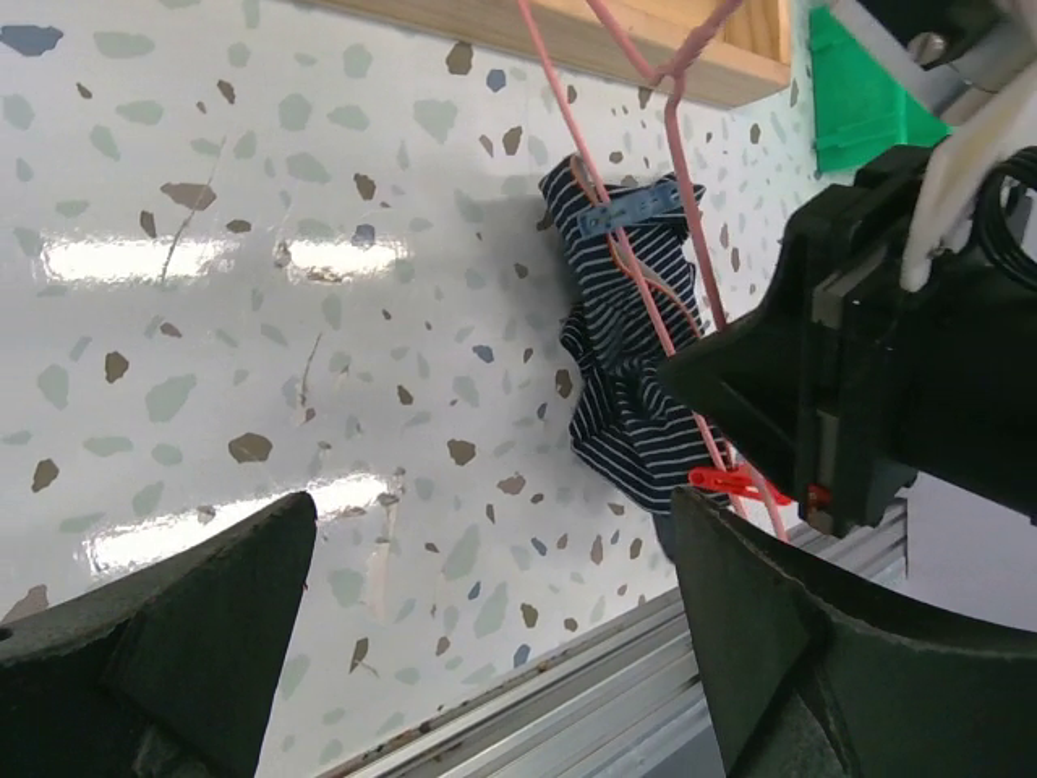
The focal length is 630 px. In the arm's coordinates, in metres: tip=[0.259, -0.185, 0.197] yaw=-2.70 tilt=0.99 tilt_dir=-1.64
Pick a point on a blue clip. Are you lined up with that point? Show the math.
Blue clip: at (613, 211)
Going straight down, the gripper lands at: (266, 437)
Offset right in the picture ≈ 0.168 m
Offset up in the picture ≈ 0.121 m
Picture right, in the arm's axes = (cos(yaw), sin(yaw)) = (cos(-2.70), sin(-2.70)) = (-0.904, -0.427)
Picture up, in the arm's axes = (-sin(yaw), cos(yaw)) = (0.427, -0.904)
Move = offset right × picture right + offset up × picture up = 0.168 × (-0.904, -0.427) + 0.121 × (0.427, -0.904) = (-0.100, -0.181) m
Target = tip + move = (0.259, -0.185) + (-0.100, -0.181) = (0.159, -0.366) m
Length of the move = √((-0.100)² + (-0.181)²) = 0.207 m
Lined up (within 0.02 m)? 0.207 ≥ 0.02, so no
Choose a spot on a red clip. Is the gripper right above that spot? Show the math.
Red clip: at (733, 482)
Going straight down, the gripper lands at: (266, 437)
Offset right in the picture ≈ 0.183 m
Offset up in the picture ≈ -0.021 m
Picture right, in the arm's axes = (cos(yaw), sin(yaw)) = (cos(-2.70), sin(-2.70)) = (-0.904, -0.427)
Picture up, in the arm's axes = (-sin(yaw), cos(yaw)) = (0.427, -0.904)
Move = offset right × picture right + offset up × picture up = 0.183 × (-0.904, -0.427) + (-0.021) × (0.427, -0.904) = (-0.174, -0.059) m
Target = tip + move = (0.259, -0.185) + (-0.174, -0.059) = (0.085, -0.244) m
Length of the move = √((-0.174)² + (-0.059)²) = 0.184 m
Lined up (within 0.02 m)? 0.184 ≥ 0.02, so no
